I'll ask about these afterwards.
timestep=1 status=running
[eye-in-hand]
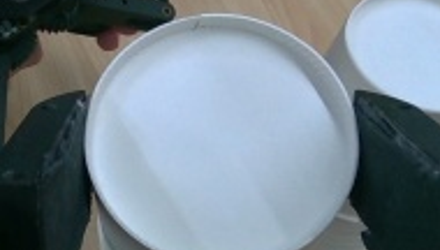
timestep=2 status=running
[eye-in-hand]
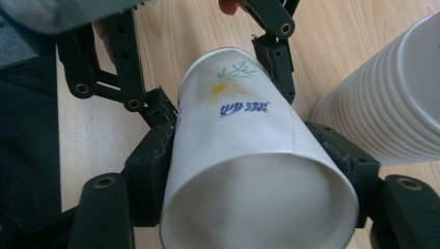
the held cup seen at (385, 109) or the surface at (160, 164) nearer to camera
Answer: I'd say the surface at (160, 164).
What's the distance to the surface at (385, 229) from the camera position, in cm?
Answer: 6.3 cm.
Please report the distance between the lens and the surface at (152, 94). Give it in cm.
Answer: Looks like 11.8 cm.
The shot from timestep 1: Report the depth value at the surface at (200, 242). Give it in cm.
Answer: 8.4 cm from the camera.
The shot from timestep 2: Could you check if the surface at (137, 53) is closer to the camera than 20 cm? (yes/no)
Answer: Yes.
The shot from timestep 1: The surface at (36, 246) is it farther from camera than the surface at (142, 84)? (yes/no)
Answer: No.
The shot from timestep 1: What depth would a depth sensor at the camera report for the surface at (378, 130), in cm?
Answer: Its depth is about 9.0 cm.
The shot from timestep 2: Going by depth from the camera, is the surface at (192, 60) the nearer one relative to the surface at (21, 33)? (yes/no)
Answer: Yes.
